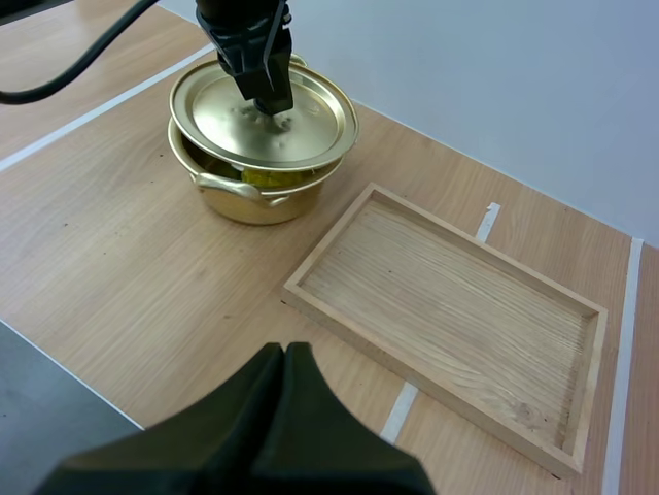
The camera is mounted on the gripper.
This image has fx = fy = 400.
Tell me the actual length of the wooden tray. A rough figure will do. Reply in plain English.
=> Estimated 10 inches.
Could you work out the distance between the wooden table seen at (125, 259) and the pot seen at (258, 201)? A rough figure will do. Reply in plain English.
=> About 5 inches, straight-line.
